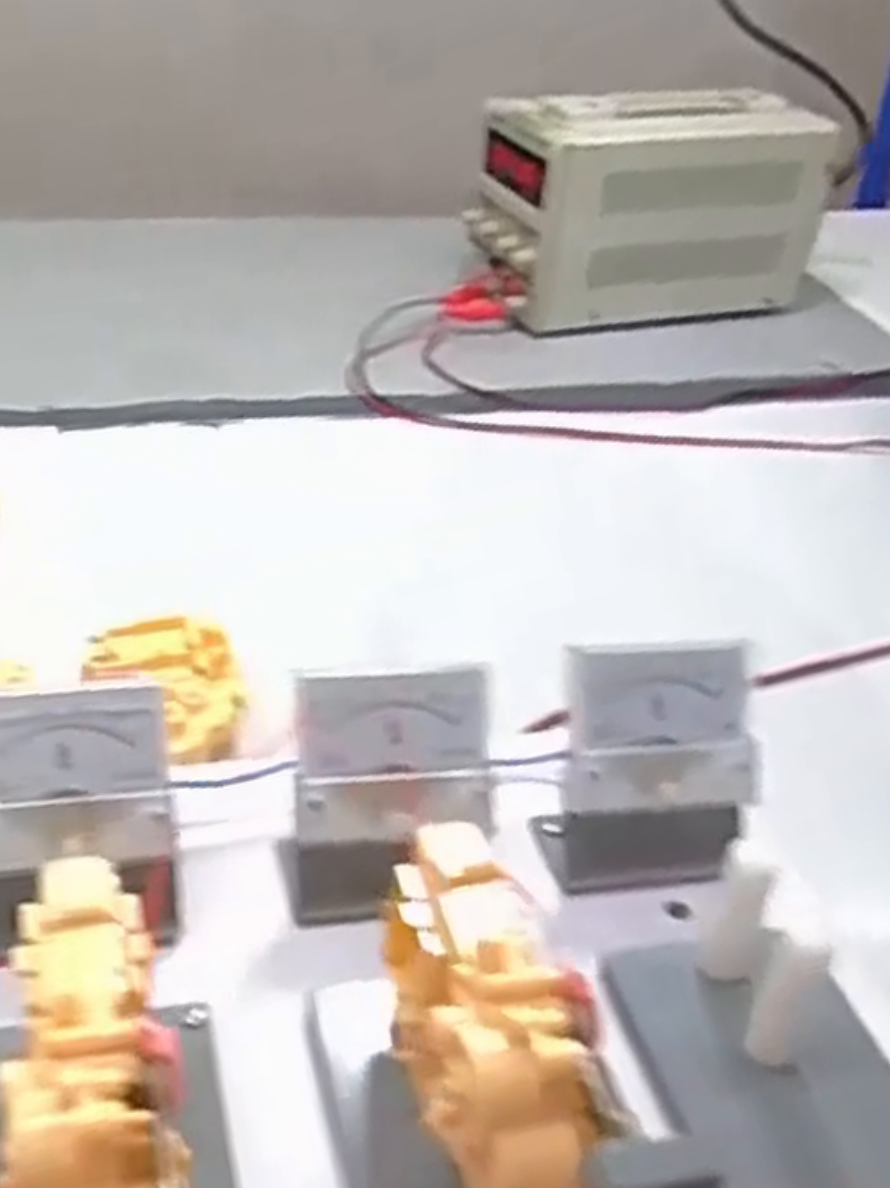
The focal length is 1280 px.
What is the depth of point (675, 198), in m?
0.97
